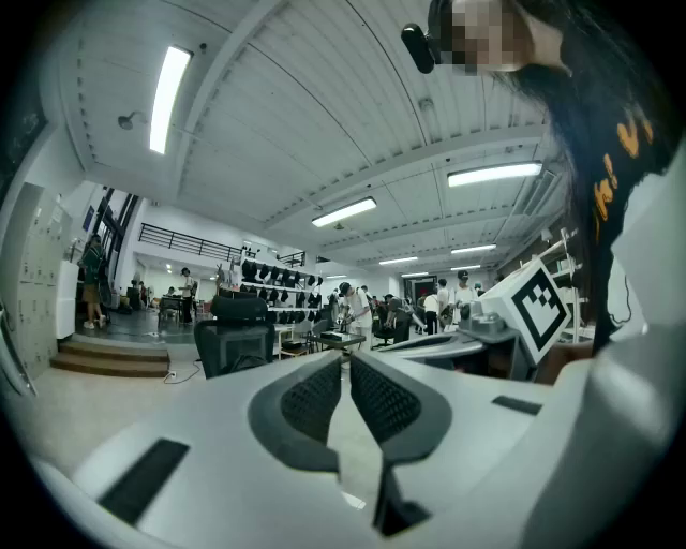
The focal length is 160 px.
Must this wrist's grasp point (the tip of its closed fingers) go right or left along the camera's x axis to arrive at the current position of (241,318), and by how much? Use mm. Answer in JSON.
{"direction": "left", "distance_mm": 688}

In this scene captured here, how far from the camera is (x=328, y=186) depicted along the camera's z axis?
2272 millimetres

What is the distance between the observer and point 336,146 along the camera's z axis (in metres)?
1.582

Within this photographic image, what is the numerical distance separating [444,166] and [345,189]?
1.386 metres

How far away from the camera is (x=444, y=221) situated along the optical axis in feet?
9.936

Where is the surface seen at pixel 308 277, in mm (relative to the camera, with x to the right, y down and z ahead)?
(-852, 84, 3645)

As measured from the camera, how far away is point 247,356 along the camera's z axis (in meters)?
0.806

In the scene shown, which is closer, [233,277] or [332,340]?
[332,340]

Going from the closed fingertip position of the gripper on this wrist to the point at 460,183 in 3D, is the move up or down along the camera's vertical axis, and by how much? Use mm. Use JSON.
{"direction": "up", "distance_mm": 1149}

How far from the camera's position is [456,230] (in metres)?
3.386

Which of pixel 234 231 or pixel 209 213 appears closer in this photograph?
pixel 209 213

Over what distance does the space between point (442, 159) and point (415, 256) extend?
326.5cm

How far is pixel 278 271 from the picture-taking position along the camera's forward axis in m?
2.971

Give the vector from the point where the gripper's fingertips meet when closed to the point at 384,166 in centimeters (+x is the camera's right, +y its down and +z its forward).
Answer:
(47.7, -138.5, 166.0)

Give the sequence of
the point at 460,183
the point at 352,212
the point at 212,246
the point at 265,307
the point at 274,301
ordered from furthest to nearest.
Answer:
the point at 212,246 > the point at 274,301 > the point at 352,212 > the point at 460,183 > the point at 265,307

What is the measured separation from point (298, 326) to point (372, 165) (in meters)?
3.043

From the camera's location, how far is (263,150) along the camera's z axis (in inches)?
60.97

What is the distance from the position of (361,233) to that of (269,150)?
2.728 metres

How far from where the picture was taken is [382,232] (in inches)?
148.68

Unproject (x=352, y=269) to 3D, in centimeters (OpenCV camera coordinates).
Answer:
(22.4, -12.7, 529.1)

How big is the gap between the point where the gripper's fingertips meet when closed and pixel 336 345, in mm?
2034

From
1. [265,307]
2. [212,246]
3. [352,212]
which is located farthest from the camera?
[212,246]

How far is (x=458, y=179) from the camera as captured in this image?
5.001ft

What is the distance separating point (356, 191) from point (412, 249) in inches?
115.12

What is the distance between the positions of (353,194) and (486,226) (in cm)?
328.2

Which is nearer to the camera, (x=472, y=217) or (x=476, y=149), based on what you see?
(x=476, y=149)

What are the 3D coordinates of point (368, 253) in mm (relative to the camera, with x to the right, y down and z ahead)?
(715, -624, 4983)
